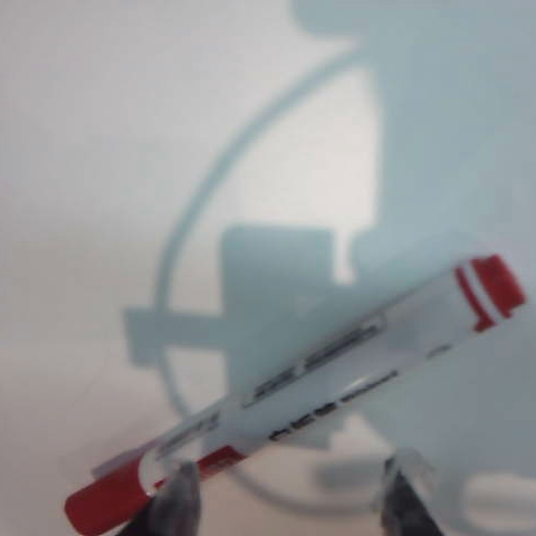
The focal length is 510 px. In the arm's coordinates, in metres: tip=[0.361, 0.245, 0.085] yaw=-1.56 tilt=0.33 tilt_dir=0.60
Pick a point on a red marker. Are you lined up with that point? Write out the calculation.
Red marker: pixel (294, 393)
Spot straight below the gripper: (325, 393)
Gap right in the image ≈ -0.008 m
Gap up in the image ≈ -0.001 m
Image right, in the arm's axes = (cos(yaw), sin(yaw)) = (cos(-1.56), sin(-1.56)) = (0.011, -1.000)
Image up, in the arm's axes = (-sin(yaw), cos(yaw)) = (1.000, 0.011)
Move = gap right × image right + gap up × image up = -0.008 × (0.011, -1.000) + (-0.001) × (1.000, 0.011) = (-0.001, 0.008) m
New position = tip + move = (0.361, 0.245) + (-0.001, 0.008) = (0.360, 0.253) m
Distance to move = √((-0.001)² + 0.008²) = 0.008 m
Lined up (within 0.02 m)? 0.008 < 0.02, so yes
